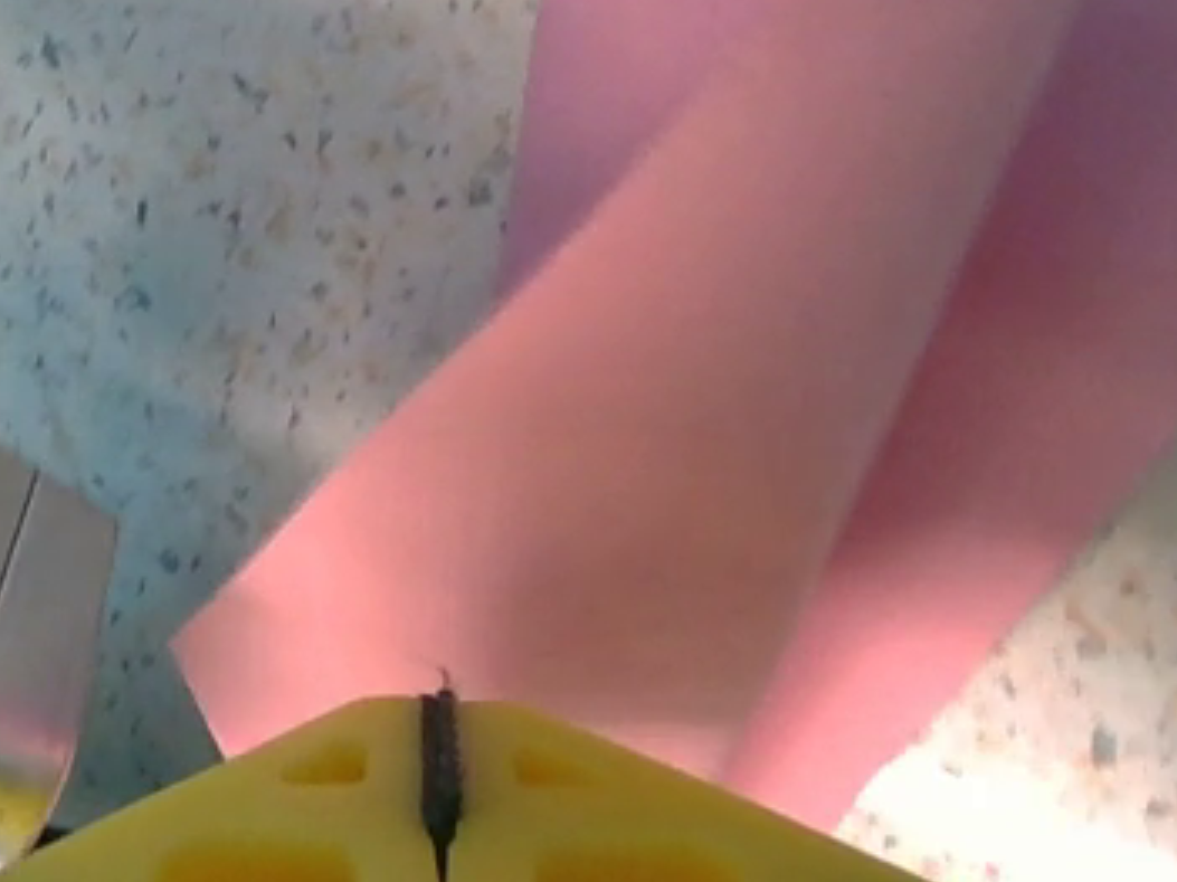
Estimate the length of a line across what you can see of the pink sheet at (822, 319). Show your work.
Physical size ≈ 6.9 cm
Edge pixels: (531, 82), (1087, 535)
Size in pixels = sqrt((1087 - 531)^2 + (535 - 82)^2) = 717 px
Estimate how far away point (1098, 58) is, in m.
0.106
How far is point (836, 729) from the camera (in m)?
0.123
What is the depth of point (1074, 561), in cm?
11.3
